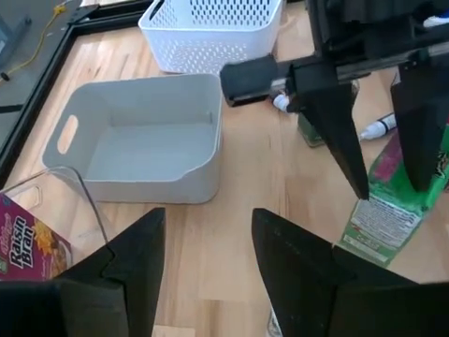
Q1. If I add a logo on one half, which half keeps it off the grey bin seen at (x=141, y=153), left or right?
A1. right

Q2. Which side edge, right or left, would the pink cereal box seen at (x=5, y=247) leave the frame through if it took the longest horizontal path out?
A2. right

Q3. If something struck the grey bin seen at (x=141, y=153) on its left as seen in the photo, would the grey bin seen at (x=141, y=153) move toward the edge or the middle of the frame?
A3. the middle

